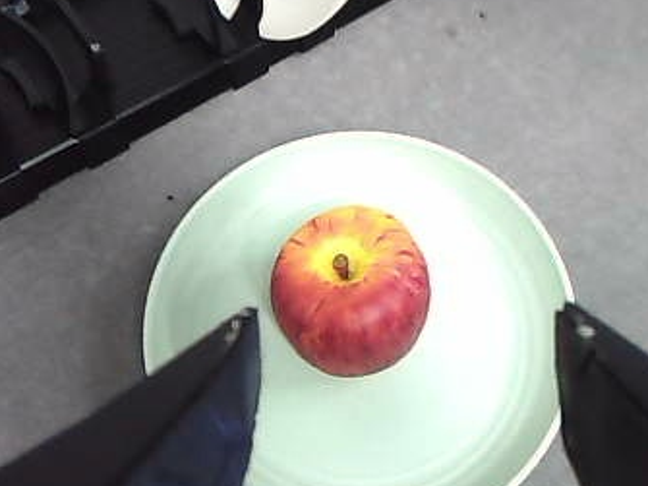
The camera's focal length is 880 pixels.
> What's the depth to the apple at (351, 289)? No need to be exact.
368 millimeters
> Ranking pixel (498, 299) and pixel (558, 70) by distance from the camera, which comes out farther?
pixel (558, 70)
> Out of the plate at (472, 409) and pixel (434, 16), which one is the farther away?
pixel (434, 16)
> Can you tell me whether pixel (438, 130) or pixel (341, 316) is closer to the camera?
pixel (341, 316)
